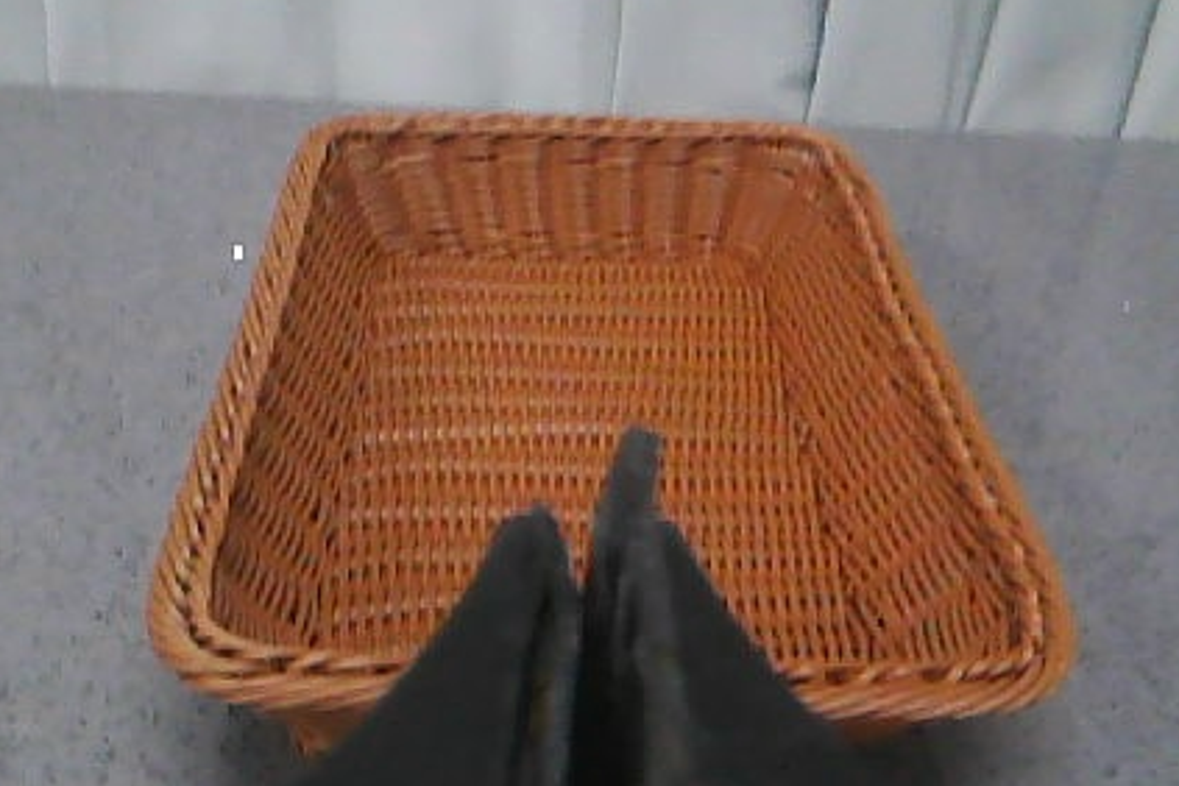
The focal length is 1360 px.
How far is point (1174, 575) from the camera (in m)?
0.488
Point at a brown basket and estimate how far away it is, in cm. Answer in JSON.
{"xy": [491, 291], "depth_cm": 59.6}
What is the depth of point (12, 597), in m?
0.442
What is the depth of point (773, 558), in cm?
45.9
